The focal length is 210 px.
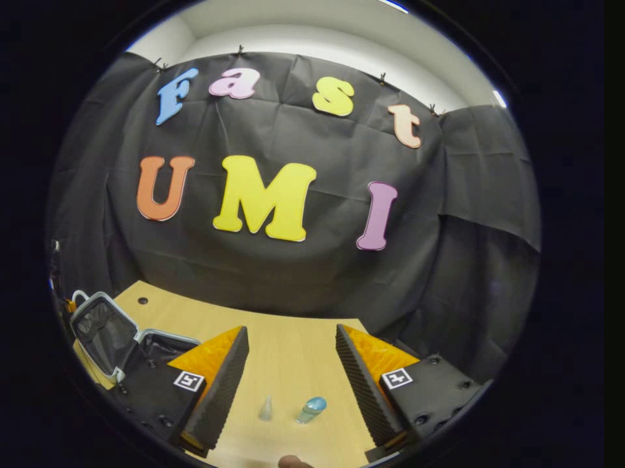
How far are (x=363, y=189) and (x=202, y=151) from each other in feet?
2.293

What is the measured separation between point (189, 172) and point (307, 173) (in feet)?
1.625

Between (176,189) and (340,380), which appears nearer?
(340,380)

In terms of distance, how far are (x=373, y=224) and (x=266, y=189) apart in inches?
18.00

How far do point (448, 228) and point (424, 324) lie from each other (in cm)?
60.6

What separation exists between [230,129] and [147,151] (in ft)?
1.466

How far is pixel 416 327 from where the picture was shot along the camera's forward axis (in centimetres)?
94.0

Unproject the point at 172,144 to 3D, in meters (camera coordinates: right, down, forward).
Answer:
(-0.617, -0.467, 0.674)

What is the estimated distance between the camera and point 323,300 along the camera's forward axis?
0.847 metres

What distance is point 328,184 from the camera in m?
0.778

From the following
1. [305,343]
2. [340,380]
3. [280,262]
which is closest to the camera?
[340,380]

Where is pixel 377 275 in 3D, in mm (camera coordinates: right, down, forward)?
(304, 213, 892)

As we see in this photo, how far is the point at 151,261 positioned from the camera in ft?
2.337

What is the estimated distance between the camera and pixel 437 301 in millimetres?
891

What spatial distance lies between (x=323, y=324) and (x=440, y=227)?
2.720 feet

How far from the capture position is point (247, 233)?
739mm

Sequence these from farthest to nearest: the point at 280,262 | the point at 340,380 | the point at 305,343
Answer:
the point at 280,262
the point at 305,343
the point at 340,380

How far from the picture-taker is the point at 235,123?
2.229 ft

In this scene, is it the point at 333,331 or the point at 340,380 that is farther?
the point at 333,331

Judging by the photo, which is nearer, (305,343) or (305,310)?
(305,343)

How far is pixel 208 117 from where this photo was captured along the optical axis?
678 millimetres

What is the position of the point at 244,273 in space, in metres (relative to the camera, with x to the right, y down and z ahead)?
(-0.267, 0.177, 0.762)

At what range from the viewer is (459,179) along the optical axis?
2.881 feet
